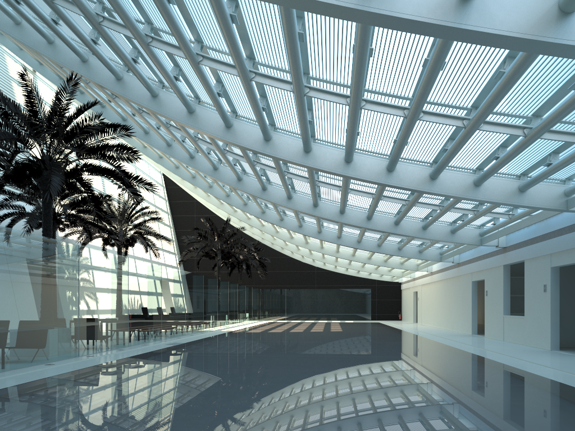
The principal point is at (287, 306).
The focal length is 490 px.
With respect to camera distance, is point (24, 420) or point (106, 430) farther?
point (24, 420)

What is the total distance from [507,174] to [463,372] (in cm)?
475

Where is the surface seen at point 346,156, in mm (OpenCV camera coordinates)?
(1275, -3267, 10640)

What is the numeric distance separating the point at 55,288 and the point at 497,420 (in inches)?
360

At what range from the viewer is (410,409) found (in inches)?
230

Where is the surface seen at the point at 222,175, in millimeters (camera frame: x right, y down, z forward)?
(-2309, -4653, 17430)

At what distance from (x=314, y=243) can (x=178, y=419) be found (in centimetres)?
2461

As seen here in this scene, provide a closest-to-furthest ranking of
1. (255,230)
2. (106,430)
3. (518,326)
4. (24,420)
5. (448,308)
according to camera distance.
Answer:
(106,430) → (24,420) → (518,326) → (448,308) → (255,230)

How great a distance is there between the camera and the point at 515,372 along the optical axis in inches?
362

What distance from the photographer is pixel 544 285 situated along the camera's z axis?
13632mm

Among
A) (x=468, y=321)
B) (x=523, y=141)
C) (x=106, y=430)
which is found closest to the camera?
(x=106, y=430)

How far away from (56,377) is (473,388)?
22.7ft

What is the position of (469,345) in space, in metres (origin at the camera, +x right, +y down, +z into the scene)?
(5.59, 1.21, 15.03)

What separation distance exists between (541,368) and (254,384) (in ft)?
18.9

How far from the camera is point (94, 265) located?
1231 centimetres

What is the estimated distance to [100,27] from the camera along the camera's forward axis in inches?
338

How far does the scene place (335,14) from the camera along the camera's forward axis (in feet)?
16.6

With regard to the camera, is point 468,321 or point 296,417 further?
point 468,321

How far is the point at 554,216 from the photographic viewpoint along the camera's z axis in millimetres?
12954

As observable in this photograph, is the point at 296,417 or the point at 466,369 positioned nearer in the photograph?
the point at 296,417

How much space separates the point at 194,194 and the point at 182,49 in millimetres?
29105

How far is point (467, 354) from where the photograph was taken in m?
12.5

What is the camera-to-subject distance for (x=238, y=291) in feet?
103
